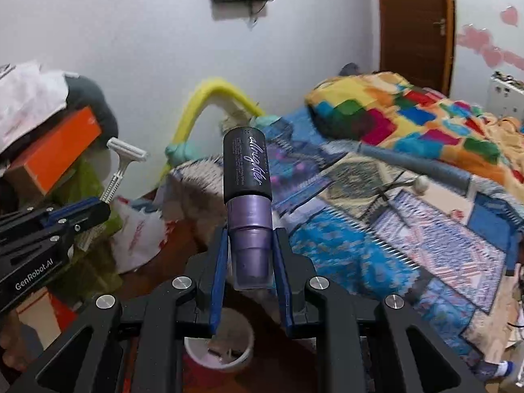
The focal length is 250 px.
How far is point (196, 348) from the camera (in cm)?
57.1
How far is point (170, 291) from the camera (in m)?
0.072
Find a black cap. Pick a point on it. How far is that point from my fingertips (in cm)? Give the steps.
Where the fingertips would meet: pixel (247, 243), depth ≈ 12.9 cm
Black cap: pixel (247, 164), depth ≈ 12.5 cm
Ahead = object depth − fingertip depth = 12.5 − 12.9 = -0.4 cm
Right of the fingertips ≈ 0.0 cm
Down from the fingertips ≈ -4.1 cm
Total distance = √(ahead² + right² + down²) = √((-0.4)² + 0.0² + (-4.1)²) = 4.1 cm
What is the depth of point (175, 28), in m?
1.009
